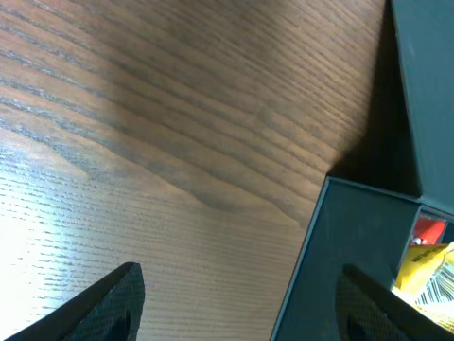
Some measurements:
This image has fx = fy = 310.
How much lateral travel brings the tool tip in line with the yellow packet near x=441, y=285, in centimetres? 14 right
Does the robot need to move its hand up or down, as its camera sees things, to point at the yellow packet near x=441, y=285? down
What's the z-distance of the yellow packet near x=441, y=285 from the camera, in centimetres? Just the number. 20
